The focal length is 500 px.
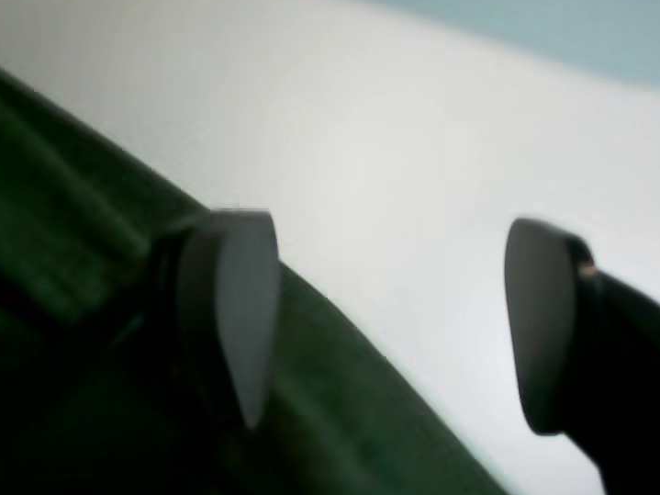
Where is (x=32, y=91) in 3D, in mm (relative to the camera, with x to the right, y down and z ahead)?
(-100, -53, 186)

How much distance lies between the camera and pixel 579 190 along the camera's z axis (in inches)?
8.84

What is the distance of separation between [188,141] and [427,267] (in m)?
0.099

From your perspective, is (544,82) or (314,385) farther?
(544,82)

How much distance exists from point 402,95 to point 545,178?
75 mm

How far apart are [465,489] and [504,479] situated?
15 mm

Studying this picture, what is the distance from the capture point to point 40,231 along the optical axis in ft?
0.546

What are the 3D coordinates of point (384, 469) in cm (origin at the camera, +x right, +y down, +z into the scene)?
(1.8, 7.2, 15.8)

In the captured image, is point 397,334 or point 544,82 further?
point 544,82

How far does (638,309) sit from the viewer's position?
0.234ft

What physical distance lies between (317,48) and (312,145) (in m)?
0.049

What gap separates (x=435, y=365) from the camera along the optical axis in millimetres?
176

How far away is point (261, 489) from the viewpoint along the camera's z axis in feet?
0.497

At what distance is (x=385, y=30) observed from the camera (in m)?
0.234

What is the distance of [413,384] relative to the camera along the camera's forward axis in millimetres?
171

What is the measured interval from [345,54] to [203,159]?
81 mm

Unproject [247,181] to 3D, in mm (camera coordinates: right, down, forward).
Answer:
(-29, -24, 190)

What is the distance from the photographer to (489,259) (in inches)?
7.80

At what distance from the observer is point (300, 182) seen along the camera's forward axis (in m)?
0.194

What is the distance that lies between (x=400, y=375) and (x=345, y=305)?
3.1 centimetres
